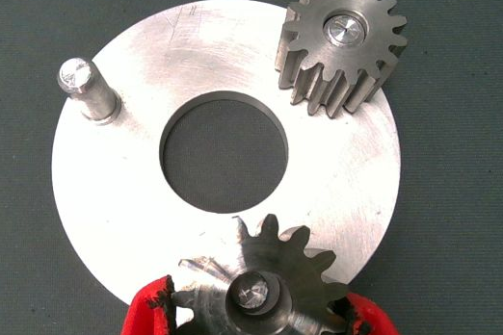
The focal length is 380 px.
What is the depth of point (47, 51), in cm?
16.4
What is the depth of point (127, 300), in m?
0.14
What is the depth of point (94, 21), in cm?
16.6
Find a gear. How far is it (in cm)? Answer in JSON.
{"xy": [342, 44], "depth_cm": 12.6}
